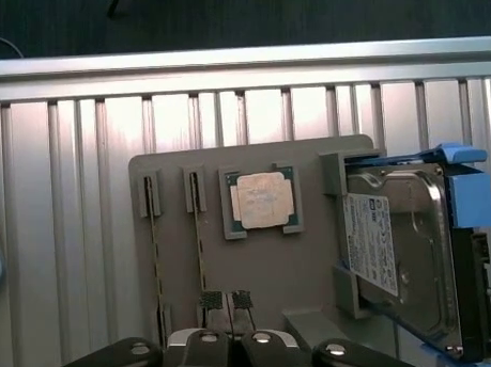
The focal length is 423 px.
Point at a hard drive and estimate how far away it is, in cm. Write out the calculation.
Position in the image: (393, 249)
Endpoints: (404, 165), (424, 340)
Span in pixels = √((424 − 404)² + (340 − 165)²) = 176 px
Actual span ≈ 9.8 cm
Depth = focal length × actual span ÷ span in pixels = 423 × 9.8 ÷ 176 = 23.6 cm
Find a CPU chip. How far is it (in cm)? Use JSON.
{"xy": [260, 199], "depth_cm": 33.7}
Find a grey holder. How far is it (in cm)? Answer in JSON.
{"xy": [284, 265], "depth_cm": 34.8}
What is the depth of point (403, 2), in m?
1.221
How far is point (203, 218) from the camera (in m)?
0.347
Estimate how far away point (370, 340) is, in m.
0.351
